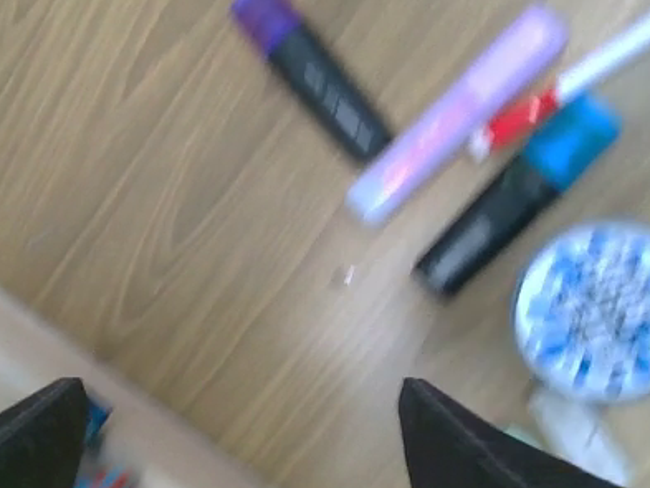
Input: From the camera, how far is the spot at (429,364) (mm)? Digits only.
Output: 324
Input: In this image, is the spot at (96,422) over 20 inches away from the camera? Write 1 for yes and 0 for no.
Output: 0
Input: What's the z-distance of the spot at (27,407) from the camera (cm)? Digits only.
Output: 11.4
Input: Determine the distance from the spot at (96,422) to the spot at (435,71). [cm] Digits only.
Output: 24.0
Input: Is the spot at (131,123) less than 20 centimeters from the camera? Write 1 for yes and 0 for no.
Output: 0
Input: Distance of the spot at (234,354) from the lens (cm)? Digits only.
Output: 35.6
